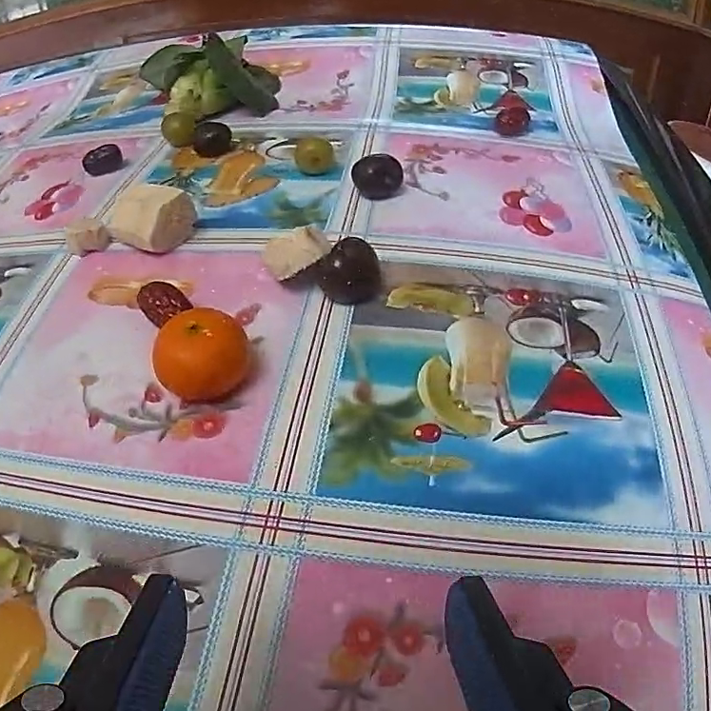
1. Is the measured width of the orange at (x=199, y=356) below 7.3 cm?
Yes
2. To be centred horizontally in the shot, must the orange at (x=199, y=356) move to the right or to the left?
Right
